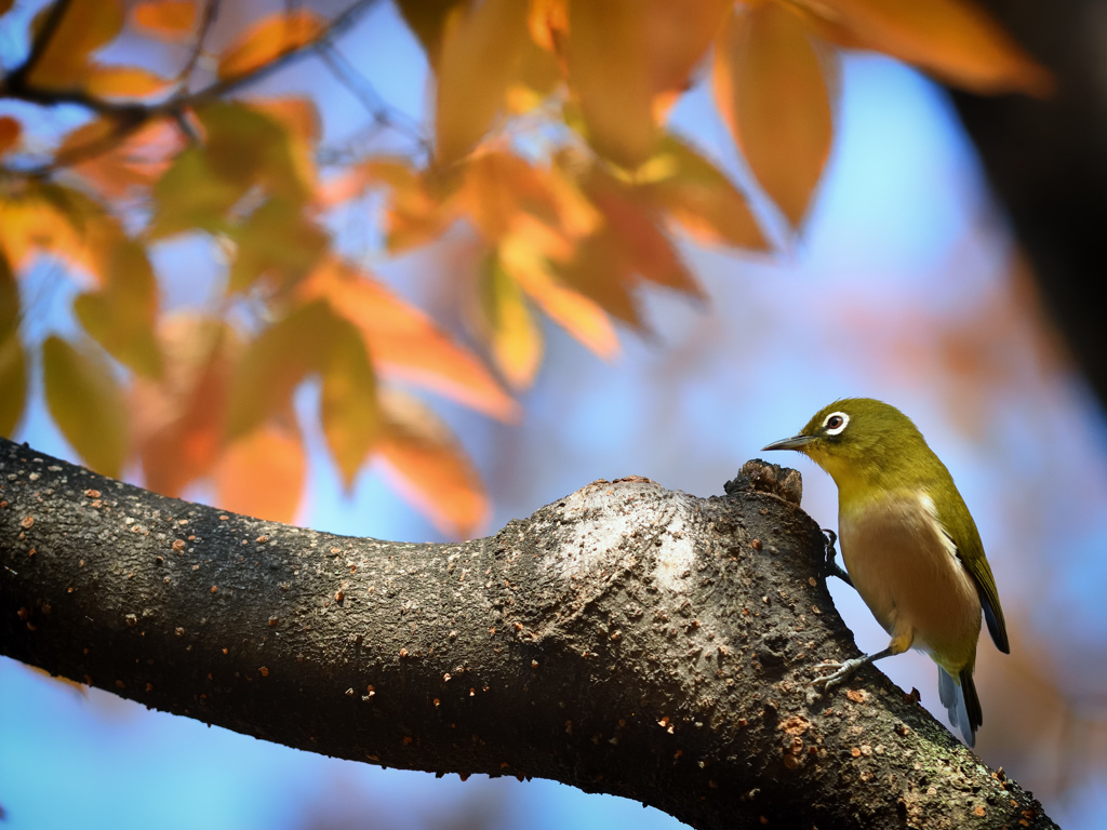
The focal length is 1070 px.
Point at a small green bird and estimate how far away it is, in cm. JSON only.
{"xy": [908, 547], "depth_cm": 28.8}
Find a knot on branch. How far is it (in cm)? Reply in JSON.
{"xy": [768, 480], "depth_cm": 27.8}
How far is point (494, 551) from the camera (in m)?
0.267
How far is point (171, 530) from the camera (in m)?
0.269
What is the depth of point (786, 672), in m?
0.251
